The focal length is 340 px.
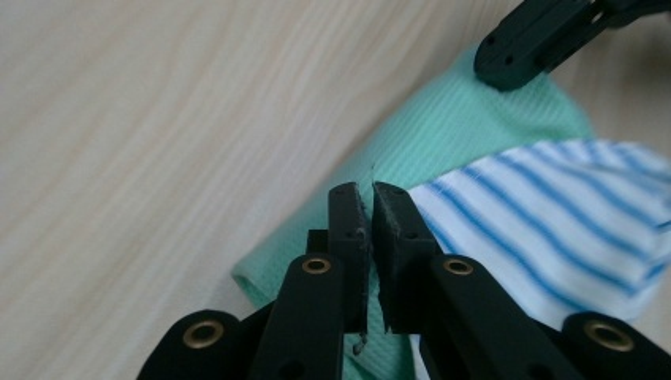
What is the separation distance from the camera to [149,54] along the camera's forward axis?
0.19 metres

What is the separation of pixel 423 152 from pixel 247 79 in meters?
0.12

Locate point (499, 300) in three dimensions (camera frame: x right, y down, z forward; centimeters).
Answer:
(2.9, 1.9, 6.0)

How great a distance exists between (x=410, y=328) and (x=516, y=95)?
0.359 feet

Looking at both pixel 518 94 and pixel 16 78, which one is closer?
pixel 518 94

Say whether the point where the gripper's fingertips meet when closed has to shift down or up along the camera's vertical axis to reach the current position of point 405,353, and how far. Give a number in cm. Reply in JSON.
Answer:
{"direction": "down", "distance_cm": 3.9}

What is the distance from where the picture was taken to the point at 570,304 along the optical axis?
118 millimetres

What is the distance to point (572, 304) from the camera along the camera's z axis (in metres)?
0.12

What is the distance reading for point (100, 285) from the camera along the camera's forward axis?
0.14m

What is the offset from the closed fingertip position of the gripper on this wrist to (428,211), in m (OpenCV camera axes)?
(0.021, 0.000, 0.001)

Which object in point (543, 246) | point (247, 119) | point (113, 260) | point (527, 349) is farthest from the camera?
point (247, 119)

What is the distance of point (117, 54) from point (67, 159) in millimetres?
68

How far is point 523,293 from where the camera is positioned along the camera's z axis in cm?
11.8

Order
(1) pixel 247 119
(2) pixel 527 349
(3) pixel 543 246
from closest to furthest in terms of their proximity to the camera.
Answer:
1. (2) pixel 527 349
2. (3) pixel 543 246
3. (1) pixel 247 119

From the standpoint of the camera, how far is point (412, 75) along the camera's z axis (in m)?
0.20

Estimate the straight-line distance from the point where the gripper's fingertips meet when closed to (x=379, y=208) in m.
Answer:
0.02

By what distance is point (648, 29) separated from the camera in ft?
0.72

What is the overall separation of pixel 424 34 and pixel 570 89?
3.55 inches

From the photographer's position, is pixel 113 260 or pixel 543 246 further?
pixel 113 260

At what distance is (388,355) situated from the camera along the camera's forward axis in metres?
0.10

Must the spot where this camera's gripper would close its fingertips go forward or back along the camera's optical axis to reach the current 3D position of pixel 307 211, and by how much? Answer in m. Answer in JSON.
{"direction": "forward", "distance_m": 0.035}

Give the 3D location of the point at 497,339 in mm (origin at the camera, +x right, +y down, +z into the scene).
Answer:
(24, 23, 52)

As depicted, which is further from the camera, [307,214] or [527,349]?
[307,214]

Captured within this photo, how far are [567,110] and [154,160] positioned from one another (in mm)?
179

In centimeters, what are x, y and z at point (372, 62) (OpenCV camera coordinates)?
(2.1, -7.4, 19.9)

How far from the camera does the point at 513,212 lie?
12.3cm
